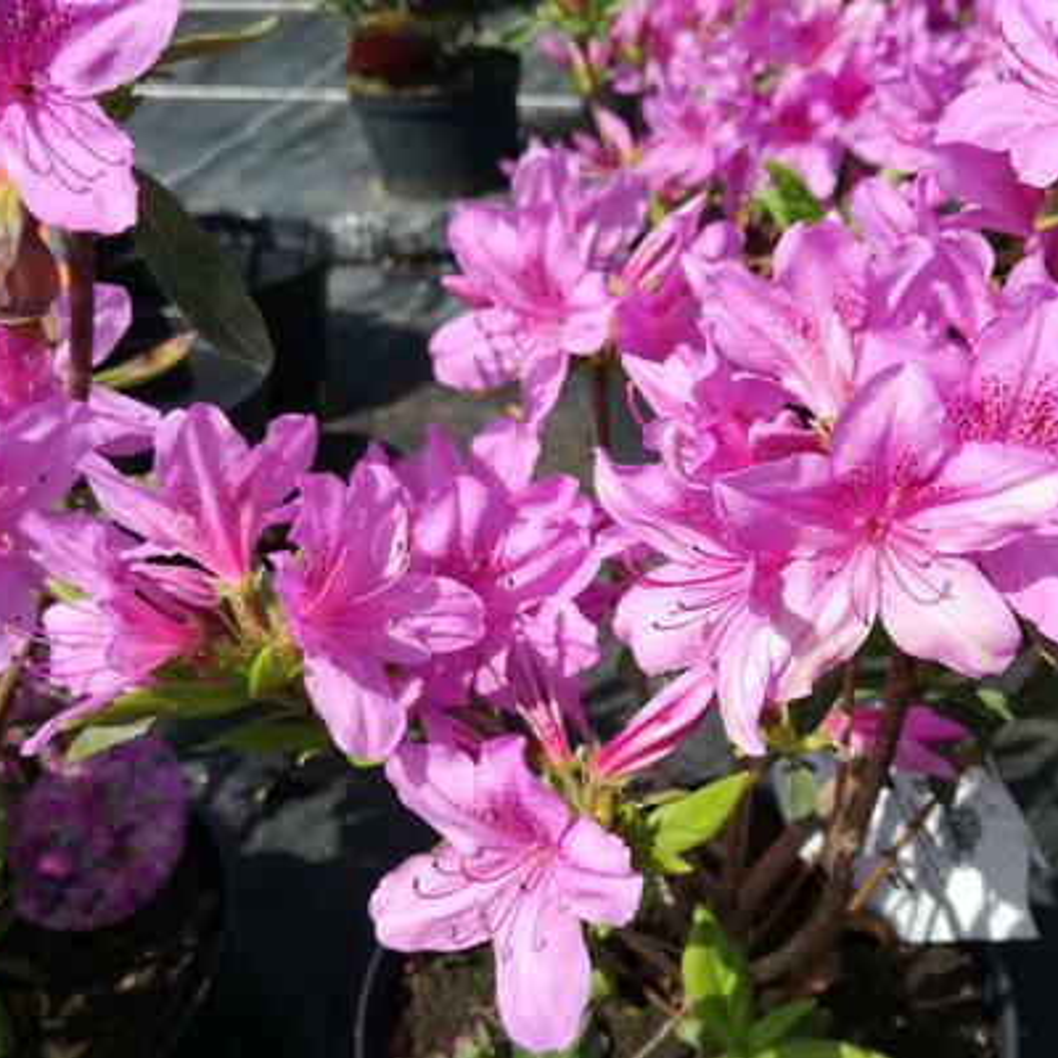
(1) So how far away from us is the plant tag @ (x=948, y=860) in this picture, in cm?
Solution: 56.2 cm
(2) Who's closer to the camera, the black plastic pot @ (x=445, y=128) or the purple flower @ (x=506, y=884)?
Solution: the purple flower
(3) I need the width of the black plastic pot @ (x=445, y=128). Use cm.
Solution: 12.8 cm
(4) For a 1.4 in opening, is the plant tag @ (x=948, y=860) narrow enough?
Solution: no
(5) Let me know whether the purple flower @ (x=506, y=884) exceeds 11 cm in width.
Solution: no
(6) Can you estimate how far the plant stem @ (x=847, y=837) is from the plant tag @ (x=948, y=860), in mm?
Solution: 79 mm
